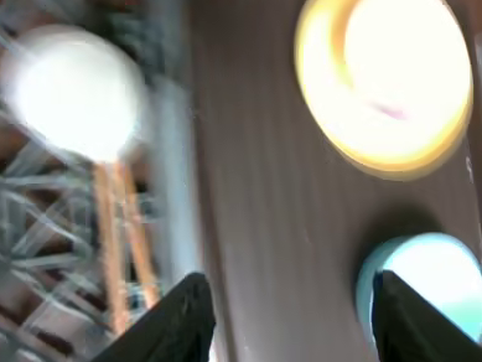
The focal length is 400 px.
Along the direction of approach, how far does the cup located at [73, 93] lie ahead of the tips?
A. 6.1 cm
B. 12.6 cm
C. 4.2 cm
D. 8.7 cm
B.
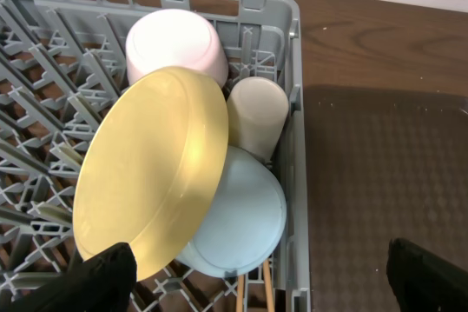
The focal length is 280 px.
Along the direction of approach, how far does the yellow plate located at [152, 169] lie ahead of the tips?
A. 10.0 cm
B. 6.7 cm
A.
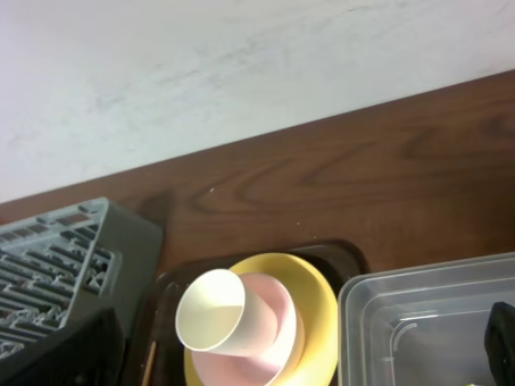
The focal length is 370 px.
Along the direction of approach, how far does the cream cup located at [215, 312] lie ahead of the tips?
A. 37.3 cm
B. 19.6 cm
B.
